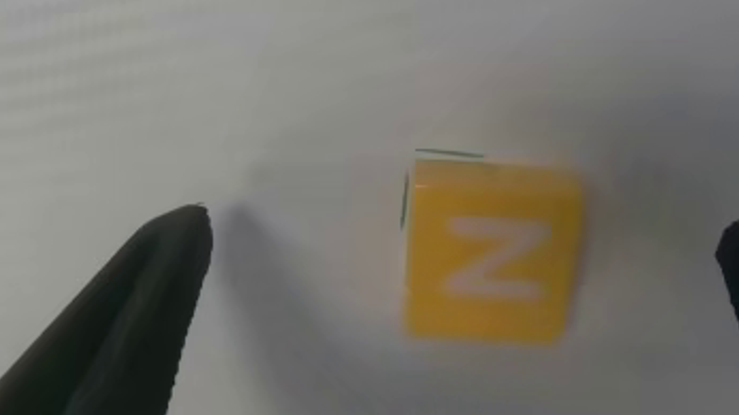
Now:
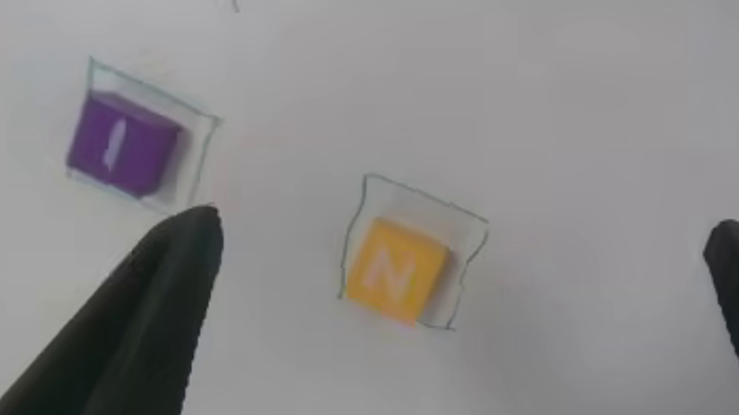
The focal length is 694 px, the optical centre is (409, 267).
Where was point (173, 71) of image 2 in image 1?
out of view
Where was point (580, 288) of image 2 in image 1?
out of view
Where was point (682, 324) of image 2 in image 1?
out of view
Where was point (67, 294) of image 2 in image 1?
out of view
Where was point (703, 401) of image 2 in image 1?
out of view
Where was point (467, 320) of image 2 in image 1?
out of view
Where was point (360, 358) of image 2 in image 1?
out of view
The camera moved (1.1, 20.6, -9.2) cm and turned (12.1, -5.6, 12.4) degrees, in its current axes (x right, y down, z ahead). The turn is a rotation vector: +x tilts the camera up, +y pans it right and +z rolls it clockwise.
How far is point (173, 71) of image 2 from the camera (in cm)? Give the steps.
Same point in image 1: out of view, so can't triangulate
Depth by eye ≈ 25.4 cm
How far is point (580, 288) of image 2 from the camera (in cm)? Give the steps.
Same point in image 1: out of view, so can't triangulate
Depth by eye ≈ 26.6 cm
